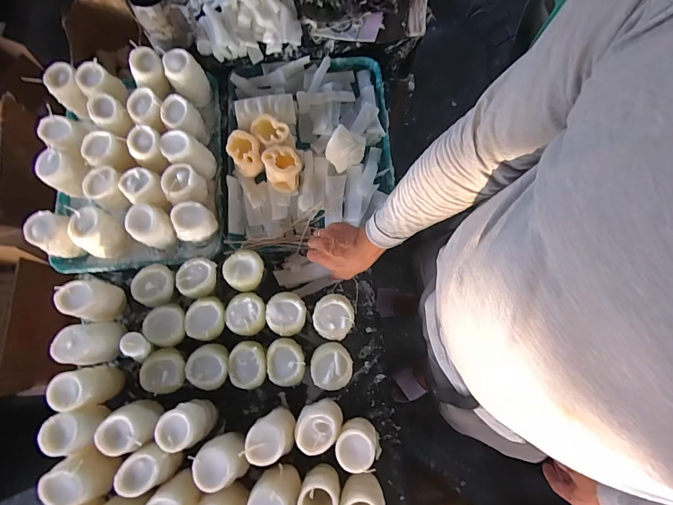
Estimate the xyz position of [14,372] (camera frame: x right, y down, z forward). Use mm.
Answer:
(-839, 312, 878)

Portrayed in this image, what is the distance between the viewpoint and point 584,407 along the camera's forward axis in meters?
0.238

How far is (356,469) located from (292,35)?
0.820 meters

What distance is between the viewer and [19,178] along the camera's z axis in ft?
3.210

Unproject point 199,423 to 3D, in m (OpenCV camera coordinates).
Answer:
(-0.220, 0.276, 0.546)

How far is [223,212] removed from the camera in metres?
0.706

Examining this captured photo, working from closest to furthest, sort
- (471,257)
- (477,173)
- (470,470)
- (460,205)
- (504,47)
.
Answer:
(471,257) → (477,173) → (460,205) → (470,470) → (504,47)

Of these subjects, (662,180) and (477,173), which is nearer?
(662,180)

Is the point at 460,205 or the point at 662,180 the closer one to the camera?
the point at 662,180

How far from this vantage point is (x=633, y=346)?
0.202 m

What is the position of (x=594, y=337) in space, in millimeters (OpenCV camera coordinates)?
(167, 55, 225)

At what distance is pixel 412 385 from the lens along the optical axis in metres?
1.228

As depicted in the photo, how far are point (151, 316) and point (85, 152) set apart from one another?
0.334 meters

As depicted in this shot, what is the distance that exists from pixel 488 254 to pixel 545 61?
15.8cm

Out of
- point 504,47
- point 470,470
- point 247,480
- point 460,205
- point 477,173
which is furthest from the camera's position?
point 504,47

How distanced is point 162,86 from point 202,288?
0.420 meters

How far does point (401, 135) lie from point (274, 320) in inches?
45.36

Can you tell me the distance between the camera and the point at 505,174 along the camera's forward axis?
401 mm

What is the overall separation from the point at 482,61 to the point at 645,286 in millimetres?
1692

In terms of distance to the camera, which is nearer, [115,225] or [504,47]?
[115,225]

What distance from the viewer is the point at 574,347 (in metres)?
0.237

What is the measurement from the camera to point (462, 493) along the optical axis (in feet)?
3.653

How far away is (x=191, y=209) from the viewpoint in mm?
618
